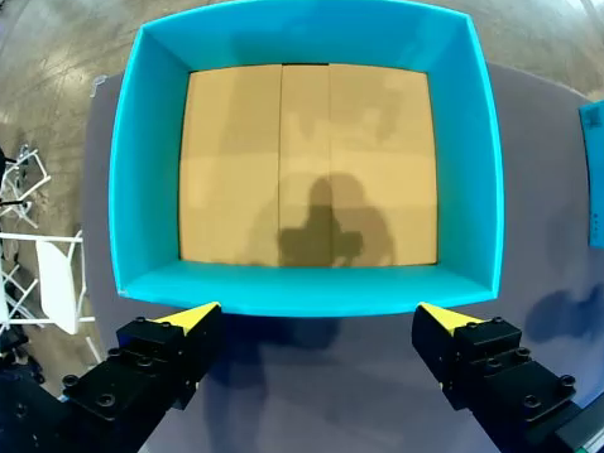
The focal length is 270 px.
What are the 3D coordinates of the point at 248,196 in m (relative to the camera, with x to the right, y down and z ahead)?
(-0.070, -0.039, 0.341)

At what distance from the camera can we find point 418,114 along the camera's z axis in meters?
0.32

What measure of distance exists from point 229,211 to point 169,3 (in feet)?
5.65

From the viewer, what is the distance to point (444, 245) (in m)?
0.31

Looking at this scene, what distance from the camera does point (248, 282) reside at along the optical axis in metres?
0.28

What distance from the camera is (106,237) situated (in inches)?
14.37

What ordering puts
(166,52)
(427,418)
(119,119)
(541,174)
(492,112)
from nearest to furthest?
1. (492,112)
2. (119,119)
3. (166,52)
4. (541,174)
5. (427,418)

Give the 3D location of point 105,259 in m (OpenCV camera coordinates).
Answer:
(-0.340, 0.063, 0.368)

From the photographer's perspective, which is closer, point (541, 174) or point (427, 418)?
point (541, 174)

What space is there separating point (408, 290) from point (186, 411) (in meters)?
0.46

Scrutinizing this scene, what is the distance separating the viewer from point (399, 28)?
0.731 feet

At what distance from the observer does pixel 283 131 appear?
1.089ft

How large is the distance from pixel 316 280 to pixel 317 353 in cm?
14.4

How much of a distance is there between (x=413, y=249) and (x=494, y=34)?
1670 millimetres

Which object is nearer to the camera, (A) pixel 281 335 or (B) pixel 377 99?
(B) pixel 377 99

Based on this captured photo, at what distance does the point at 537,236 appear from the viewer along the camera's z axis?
0.32 metres

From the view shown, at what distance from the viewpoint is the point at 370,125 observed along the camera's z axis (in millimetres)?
324

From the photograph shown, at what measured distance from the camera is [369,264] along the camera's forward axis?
338 millimetres

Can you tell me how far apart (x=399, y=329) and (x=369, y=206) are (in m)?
0.18

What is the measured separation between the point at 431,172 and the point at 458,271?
138mm

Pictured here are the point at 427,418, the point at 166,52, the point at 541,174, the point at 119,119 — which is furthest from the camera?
the point at 427,418

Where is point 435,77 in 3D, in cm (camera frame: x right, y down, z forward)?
(18.0, -20.2, 29.0)

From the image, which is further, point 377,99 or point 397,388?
point 397,388
